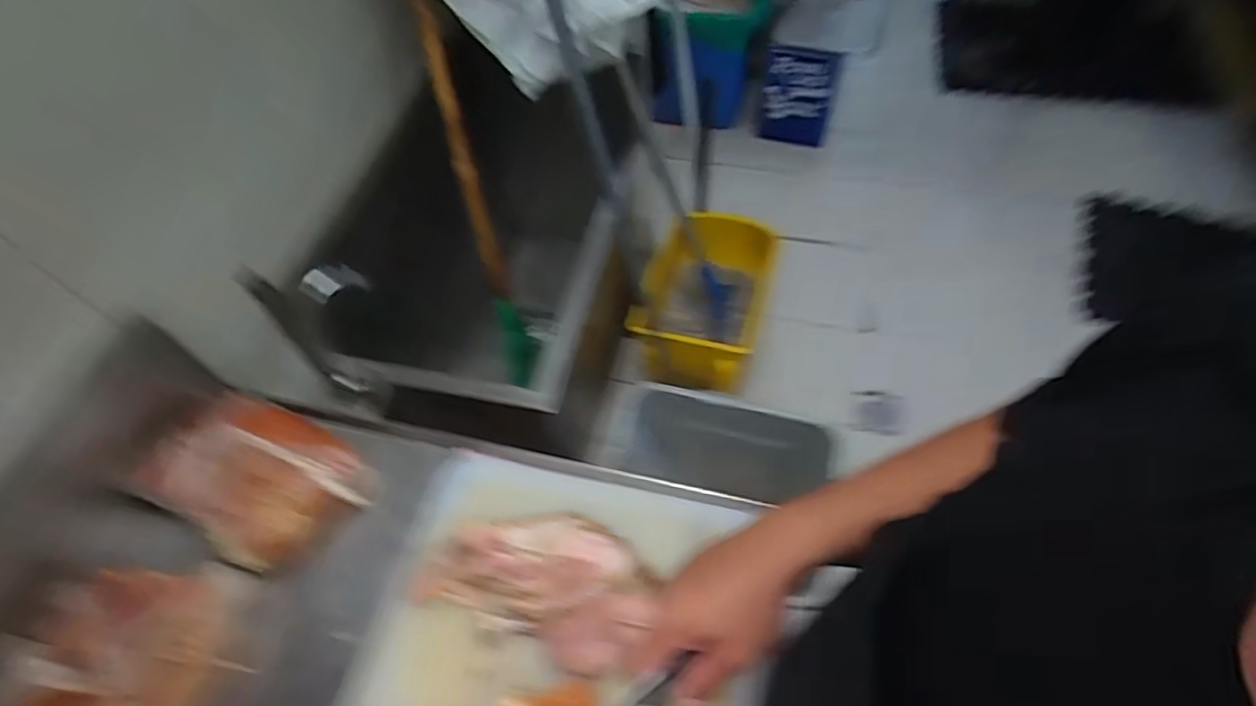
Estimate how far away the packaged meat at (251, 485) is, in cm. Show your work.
Opposite edges: (179, 424), (331, 535)
True size ≈ 19.6 cm
Apparent size = √((331 − 179)² + (535 − 424)²) = 188 px
Focal length ≈ 630 px
Distance from the camera = focal length × true size / apparent size = 630 × 19.6 / 188 = 65.7 cm
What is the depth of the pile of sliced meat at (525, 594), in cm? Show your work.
Opposite edges: (451, 535), (647, 630)
True size ≈ 20.2 cm
Apparent size = √((647 − 451)² + (630 − 535)²) = 218 px
Distance from the camera = focal length × true size / apparent size = 630 × 20.2 / 218 = 58.4 cm
